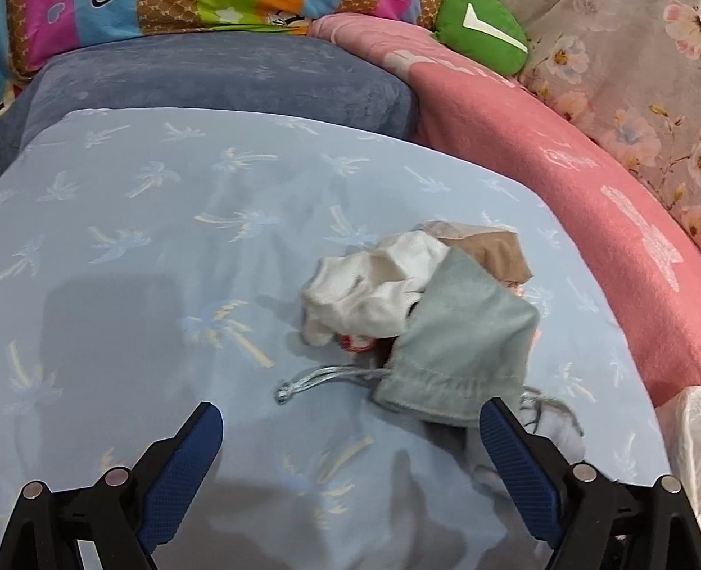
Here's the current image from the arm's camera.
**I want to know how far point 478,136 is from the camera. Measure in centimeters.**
Around 54.3 cm.

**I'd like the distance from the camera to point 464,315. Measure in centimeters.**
17.7 cm.

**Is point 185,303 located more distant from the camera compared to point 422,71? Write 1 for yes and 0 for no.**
0

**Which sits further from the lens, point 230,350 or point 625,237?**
Point 625,237 is further.

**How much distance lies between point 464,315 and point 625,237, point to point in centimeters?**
roughly 41.0 cm

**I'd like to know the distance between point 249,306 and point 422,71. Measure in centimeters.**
Roughly 64.2 cm in a straight line.

